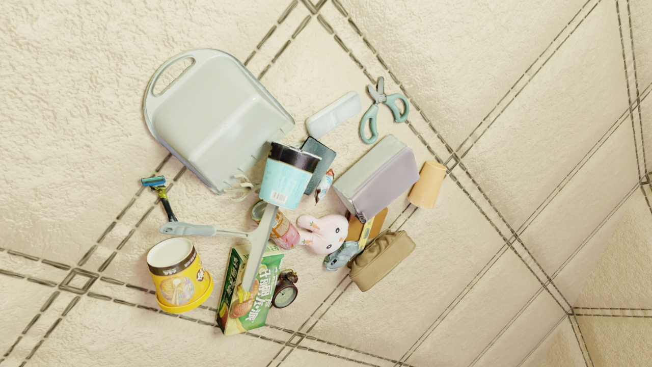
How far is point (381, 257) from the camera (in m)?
1.270
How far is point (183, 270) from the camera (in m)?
0.900
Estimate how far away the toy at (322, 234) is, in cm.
118.3
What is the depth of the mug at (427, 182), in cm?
130.5
